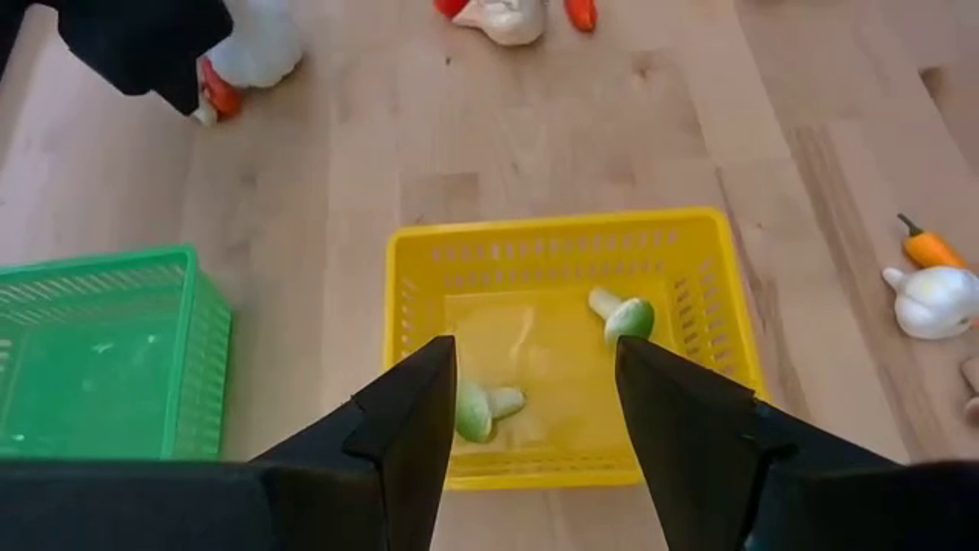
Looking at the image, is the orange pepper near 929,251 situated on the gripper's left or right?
The answer is right.
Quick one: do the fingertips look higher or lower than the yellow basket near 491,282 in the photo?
The fingertips are lower in the photo.
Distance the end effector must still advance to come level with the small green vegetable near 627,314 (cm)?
Something like 11.7 cm.
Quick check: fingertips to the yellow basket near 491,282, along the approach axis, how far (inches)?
6.0 in ahead.
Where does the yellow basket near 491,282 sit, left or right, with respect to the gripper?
left
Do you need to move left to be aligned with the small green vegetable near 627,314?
No.
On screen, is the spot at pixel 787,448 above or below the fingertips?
The spot at pixel 787,448 appears below the fingertips in the image.
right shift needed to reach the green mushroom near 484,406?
No.
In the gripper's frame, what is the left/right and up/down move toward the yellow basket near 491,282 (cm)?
The alignment correction needed for the yellow basket near 491,282 in the gripper frame is 1.2 cm to the left and 3.6 cm down.
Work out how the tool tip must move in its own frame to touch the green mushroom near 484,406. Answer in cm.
Measured from the fingertips in the gripper's frame, the green mushroom near 484,406 lies 1.5 cm to the left, 7.5 cm down and 9.5 cm forward.
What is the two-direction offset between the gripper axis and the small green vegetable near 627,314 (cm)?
Shift 5.3 cm to the right and 3.9 cm down.
